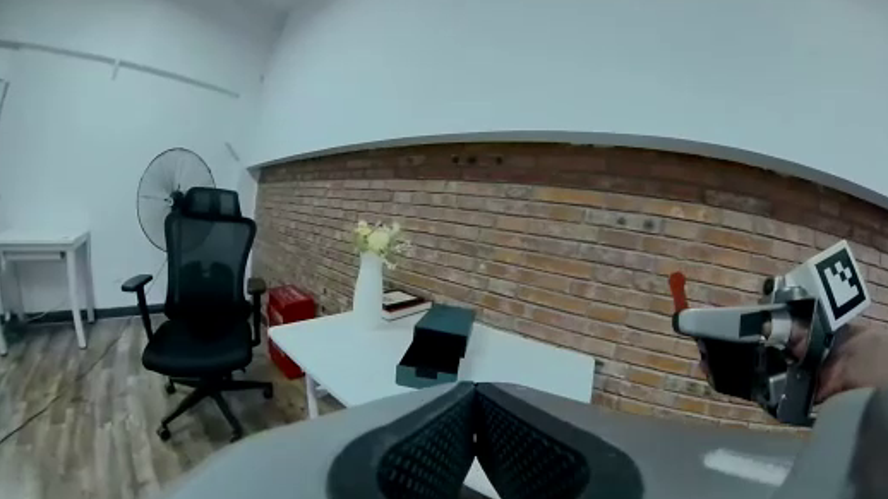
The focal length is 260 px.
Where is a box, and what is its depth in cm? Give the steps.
Pixel: (436, 342)
Edges: (412, 341), (465, 354)
Size in pixels = √((465 − 412)² + (354 − 341)²) = 55 px
Real size ≈ 14.8 cm
Distance = focal length × real size / size in pixels = 260 × 14.8 / 55 = 70.0 cm
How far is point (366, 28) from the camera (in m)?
1.129
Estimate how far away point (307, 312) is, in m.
1.495
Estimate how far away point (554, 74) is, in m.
0.690
